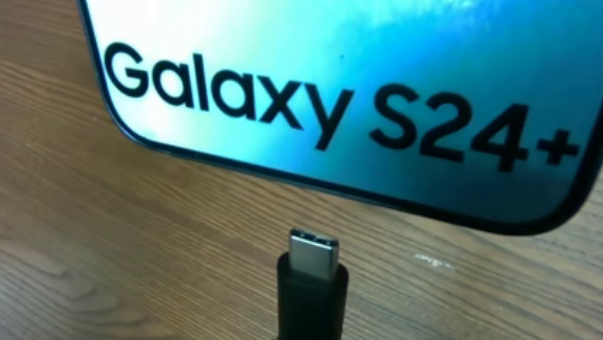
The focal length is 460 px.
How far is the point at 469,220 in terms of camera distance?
0.06 meters

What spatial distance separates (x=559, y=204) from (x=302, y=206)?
291 millimetres

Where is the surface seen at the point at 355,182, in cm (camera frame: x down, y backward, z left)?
(0.2, -6.3, -0.8)

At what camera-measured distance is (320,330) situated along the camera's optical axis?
3.24 inches

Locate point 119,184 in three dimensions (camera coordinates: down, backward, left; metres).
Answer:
(0.014, -0.411, 0.160)

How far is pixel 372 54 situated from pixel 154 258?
0.37 m

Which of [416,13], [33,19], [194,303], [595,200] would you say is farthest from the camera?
[33,19]

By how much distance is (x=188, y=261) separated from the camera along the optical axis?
14.69 inches

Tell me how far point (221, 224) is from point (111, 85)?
301 mm

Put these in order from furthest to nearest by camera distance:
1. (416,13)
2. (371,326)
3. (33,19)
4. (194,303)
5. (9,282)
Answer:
(33,19), (9,282), (194,303), (371,326), (416,13)

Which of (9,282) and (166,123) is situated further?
(9,282)

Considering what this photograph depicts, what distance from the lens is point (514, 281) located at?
0.28m

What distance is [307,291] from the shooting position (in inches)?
3.18

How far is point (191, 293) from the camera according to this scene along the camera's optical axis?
369mm

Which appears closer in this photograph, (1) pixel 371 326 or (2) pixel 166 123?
(2) pixel 166 123

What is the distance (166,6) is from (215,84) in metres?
0.01

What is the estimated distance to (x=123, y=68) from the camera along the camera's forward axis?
7.0cm

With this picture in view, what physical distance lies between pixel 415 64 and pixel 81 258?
0.43 metres

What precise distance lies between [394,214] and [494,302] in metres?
0.09

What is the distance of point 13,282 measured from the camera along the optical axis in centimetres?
44.7

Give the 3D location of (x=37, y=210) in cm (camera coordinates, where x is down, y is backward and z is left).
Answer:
(3.9, -44.6, 25.3)

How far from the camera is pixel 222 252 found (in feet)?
1.19

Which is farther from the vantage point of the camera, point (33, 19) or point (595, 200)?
point (33, 19)
